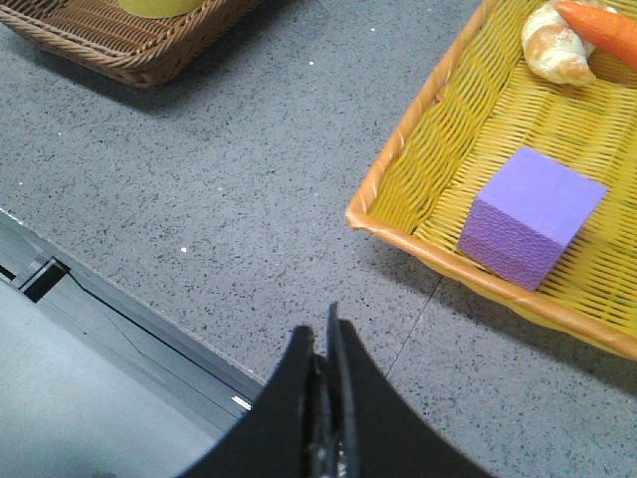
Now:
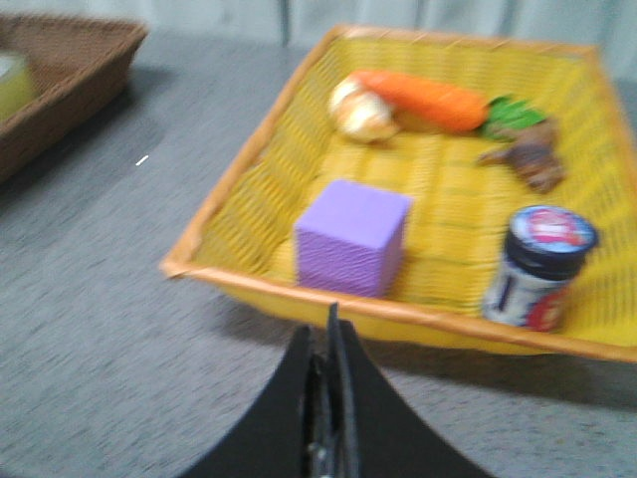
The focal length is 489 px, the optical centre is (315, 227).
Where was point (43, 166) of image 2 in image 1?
[220, 53]
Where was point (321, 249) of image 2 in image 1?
[499, 223]
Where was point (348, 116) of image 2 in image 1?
[542, 53]
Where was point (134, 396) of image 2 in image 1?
[302, 311]
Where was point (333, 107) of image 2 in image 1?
[527, 35]
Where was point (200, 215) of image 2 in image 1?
[384, 161]
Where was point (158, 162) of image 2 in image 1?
[328, 67]
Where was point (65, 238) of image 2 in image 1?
[242, 139]
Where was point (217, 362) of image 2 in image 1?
[373, 297]
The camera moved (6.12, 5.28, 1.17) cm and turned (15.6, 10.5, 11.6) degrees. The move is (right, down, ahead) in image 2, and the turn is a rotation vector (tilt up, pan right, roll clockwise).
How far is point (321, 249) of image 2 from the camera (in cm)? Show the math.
Same point in image 1: (499, 223)
Lens distortion: small
Without the rotation = (499, 223) rotated by (-15.6, -10.5, -11.6) degrees = (415, 328)
Disparity in x = 415 - 321 = 94 px
Pixels from centre = 415 - 315 = 100 px
Depth = (focal length * move right - pixels from centre * move ahead) / disparity = (489 * 6.12 - 100 * 1.17) / 94 = (2992.68 - 117) / 94 = 2875.68 / 94 = 30.6 cm
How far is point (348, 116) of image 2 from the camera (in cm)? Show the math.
Same point in image 1: (542, 53)
Lens distortion: small
Without the rotation = (542, 53) rotated by (-15.6, -10.5, -11.6) degrees = (409, 170)
Disparity in x = 409 - 348 = 61 px
Pixels from centre = 409 - 315 = 94 px
Depth = (focal length * move right - pixels from centre * move ahead) / disparity = (489 * 6.12 - 94 * 1.17) / 61 = (2992.68 - 109.98) / 61 = 2882.7 / 61 = 47.3 cm
